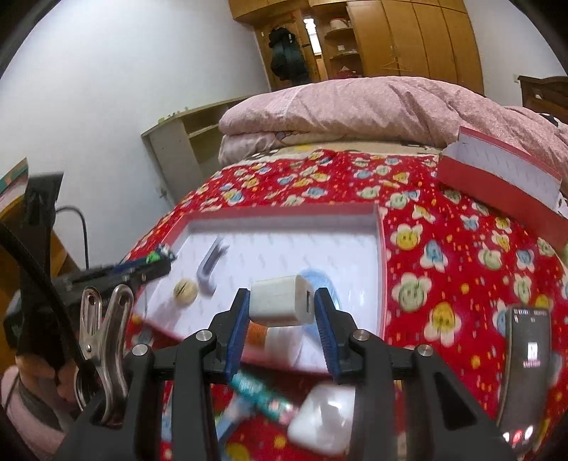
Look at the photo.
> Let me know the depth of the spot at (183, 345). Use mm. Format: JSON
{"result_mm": 68}
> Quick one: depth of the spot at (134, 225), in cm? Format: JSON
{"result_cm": 121.8}
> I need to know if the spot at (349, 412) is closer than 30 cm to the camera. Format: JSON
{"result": true}
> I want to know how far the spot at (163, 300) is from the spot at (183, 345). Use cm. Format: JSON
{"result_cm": 21.6}
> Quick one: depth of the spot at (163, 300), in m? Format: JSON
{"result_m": 0.244}
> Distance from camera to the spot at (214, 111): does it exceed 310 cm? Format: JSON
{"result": false}
